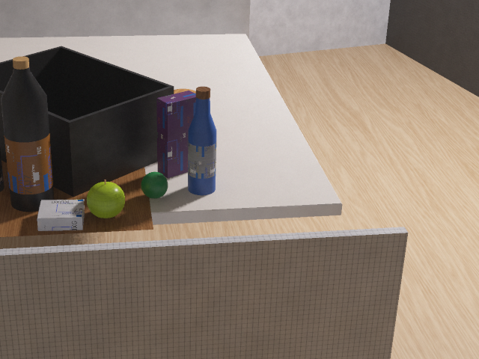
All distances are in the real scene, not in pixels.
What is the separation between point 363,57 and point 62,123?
11.240 ft

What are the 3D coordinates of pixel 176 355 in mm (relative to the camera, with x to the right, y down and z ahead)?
(-111, 309, 1506)

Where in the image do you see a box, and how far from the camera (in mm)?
(60, 215), 1680 mm

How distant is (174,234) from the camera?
3.082 metres

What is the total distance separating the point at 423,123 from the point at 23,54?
2.134 meters

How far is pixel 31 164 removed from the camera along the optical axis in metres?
1.700

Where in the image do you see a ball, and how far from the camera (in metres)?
(154, 185), 1.780 metres

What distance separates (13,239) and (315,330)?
1748 mm

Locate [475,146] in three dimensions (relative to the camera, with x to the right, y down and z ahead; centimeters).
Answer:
(106.5, -15.0, 387.0)

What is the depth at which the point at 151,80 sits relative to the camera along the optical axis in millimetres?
1969

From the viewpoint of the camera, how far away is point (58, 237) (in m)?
3.036

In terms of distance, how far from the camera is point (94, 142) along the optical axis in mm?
1804

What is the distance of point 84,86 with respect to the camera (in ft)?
7.036

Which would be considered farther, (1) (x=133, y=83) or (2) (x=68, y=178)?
(1) (x=133, y=83)

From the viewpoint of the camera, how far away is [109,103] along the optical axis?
6.887ft

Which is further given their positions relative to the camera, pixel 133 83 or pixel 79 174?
pixel 133 83

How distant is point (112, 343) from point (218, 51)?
141.6 cm

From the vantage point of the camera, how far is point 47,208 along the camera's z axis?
170.2 cm

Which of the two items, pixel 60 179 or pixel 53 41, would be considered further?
pixel 53 41
